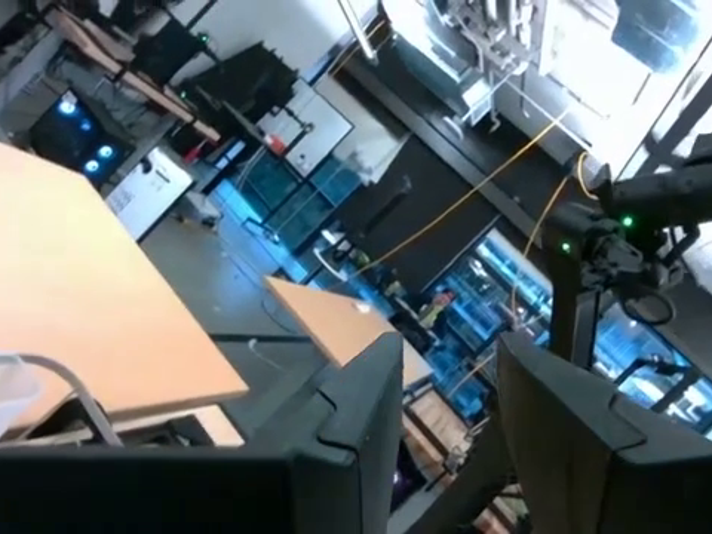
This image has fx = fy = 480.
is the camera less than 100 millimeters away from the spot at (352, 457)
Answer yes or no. Yes
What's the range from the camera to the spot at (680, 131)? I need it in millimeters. I'd estimate 1966 millimeters.
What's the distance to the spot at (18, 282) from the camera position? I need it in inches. Approximately 31.5 inches.
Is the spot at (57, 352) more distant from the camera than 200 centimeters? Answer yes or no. No
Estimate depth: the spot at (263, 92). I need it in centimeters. It's roughly 469.8 centimeters from the lens.
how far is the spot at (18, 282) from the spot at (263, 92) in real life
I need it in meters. I'd say 4.262 meters.
